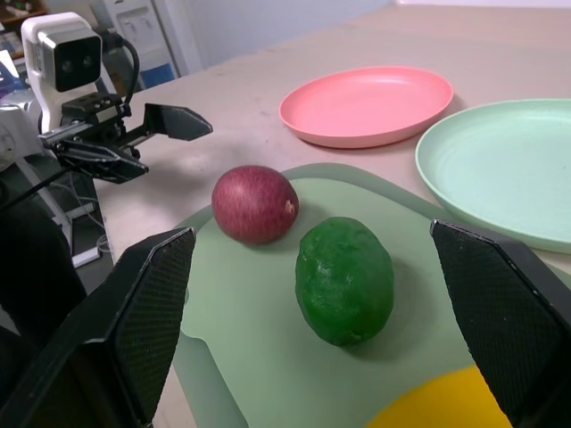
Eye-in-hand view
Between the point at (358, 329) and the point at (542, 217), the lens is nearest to the point at (358, 329).
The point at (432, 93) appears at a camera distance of 42 cm.
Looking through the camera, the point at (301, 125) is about 43 cm away.
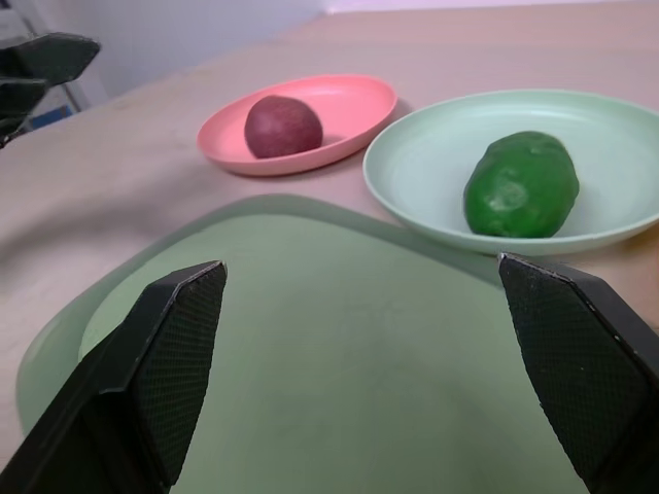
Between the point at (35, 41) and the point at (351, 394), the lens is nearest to the point at (351, 394).
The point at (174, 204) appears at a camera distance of 35 cm.
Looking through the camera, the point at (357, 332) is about 20 cm away.
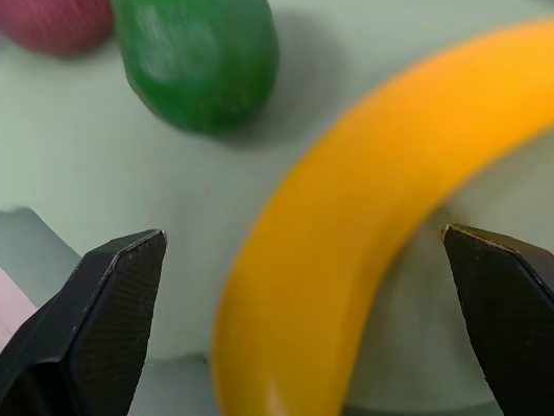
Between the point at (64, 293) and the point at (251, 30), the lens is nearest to the point at (64, 293).
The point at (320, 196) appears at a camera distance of 10 cm.
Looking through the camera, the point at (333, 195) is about 10 cm away.
